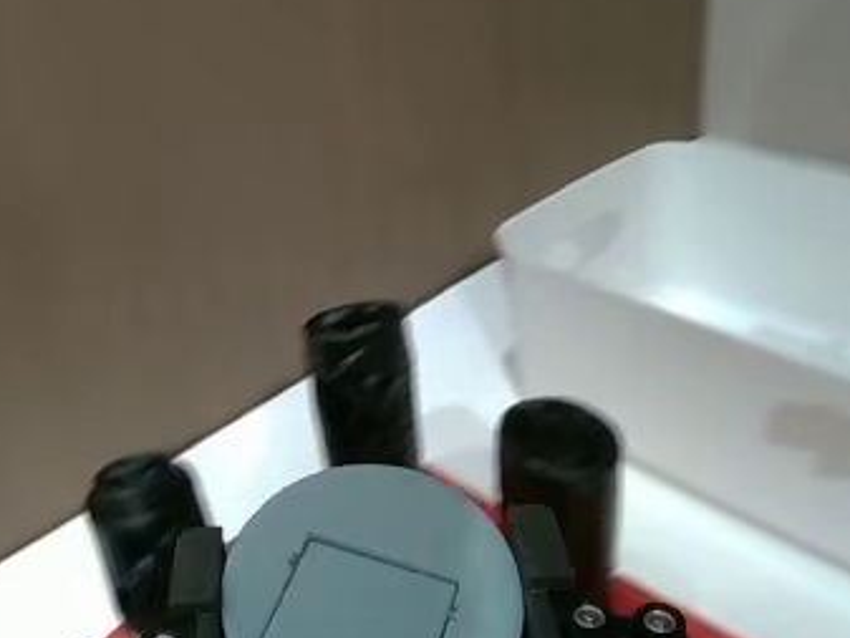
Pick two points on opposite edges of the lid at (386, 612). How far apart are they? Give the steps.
Actual size: about 4.9 cm
Edge pixels: (226, 631), (521, 597)
Size in the image = sqrt((521 - 226)^2 + (631 - 597)^2) = 297 px
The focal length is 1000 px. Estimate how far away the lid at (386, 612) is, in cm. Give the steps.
Distance from the camera = focal length * actual size / size in the image = 1000 * 4.9 / 297 = 16.5 cm
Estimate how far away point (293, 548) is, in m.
0.17
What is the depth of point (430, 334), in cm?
72.0
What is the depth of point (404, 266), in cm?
73.5
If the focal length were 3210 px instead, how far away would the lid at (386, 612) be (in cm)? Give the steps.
Distance from the camera = focal length * actual size / size in the image = 3210 * 4.9 / 297 = 53.0 cm
